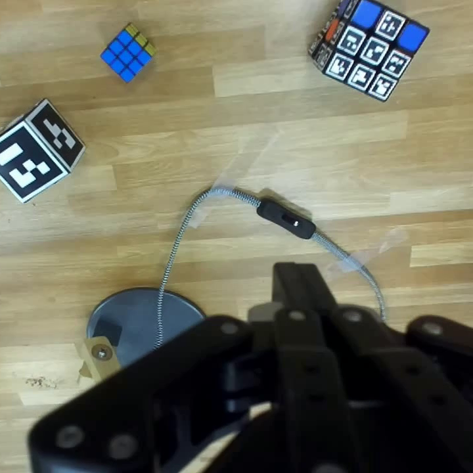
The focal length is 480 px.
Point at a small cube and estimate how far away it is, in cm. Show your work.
Pixel: (127, 52)
Edge pixels: (112, 70), (145, 37)
Size in the image = √((145 - 112)² + (70 - 37)²) = 47 px
Real size ≈ 3.5 cm
Distance from the camera = focal length × real size / size in the image = 480 × 3.5 / 47 = 35.7 cm
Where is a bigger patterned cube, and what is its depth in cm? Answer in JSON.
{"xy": [370, 48], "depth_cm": 34.0}
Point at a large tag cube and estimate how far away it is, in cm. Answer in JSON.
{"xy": [31, 150], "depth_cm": 38.3}
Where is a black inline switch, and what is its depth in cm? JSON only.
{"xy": [286, 218], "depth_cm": 46.4}
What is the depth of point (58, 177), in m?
0.396
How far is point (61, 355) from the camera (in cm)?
58.4
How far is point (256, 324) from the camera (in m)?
0.133
